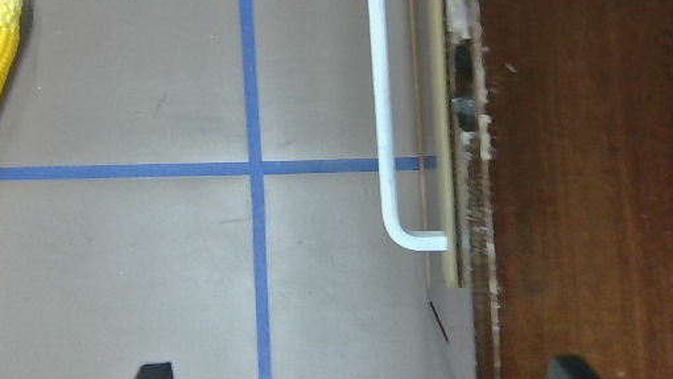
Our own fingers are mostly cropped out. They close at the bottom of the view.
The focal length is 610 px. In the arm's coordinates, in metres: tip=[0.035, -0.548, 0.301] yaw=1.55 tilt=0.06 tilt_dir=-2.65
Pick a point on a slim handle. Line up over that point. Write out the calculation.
Slim handle: pixel (383, 83)
Going straight down, the gripper lands at: (341, 204)
Error right in the image ≈ 0.020 m
Error up in the image ≈ 0.082 m
Image right, in the arm's axes = (cos(yaw), sin(yaw)) = (cos(1.55), sin(1.55)) = (0.021, 1.000)
Image up, in the arm's axes = (-sin(yaw), cos(yaw)) = (-1.000, 0.021)
Move = error right · image right + error up · image up = 0.020 · (0.021, 1.000) + 0.082 · (-1.000, 0.021) = (-0.082, 0.022) m
New position = tip + move = (0.035, -0.548) + (-0.082, 0.022) = (-0.047, -0.526) m
Length of the move = √((-0.082)² + 0.022²) = 0.085 m
Already lined up (within 0.02 m)? 0.085 ≥ 0.02, so no
